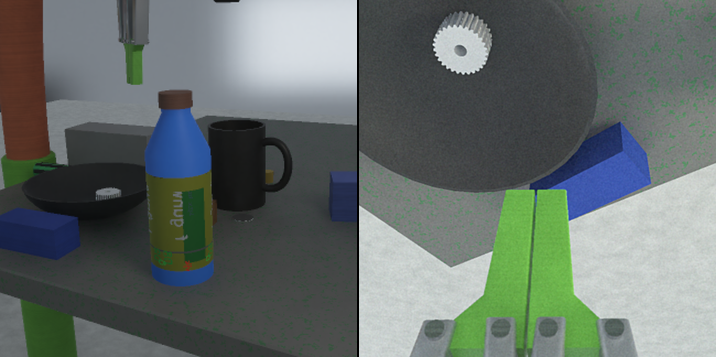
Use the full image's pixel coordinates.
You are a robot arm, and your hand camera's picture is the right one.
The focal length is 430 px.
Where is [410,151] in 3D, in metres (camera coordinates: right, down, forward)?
(-0.091, -0.020, 0.318)

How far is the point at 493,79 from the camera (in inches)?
11.55

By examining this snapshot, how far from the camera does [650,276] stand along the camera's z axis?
1.760 m

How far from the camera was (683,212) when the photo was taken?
1.466 metres

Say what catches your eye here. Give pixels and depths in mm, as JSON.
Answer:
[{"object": "block", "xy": [599, 171], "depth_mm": 307}, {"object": "gear", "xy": [467, 36], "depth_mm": 253}, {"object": "bowl", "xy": [440, 108], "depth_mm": 314}]

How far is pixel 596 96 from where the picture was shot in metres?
0.254

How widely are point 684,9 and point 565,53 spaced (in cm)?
7.6

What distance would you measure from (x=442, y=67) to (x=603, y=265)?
153.5cm

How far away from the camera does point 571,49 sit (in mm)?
251

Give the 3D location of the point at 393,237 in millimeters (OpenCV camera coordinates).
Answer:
(-548, 226, 1688)

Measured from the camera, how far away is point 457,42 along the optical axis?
256 millimetres

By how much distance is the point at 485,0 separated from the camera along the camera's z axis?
0.837ft

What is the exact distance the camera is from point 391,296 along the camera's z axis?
2.019m

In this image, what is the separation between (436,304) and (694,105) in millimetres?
1948
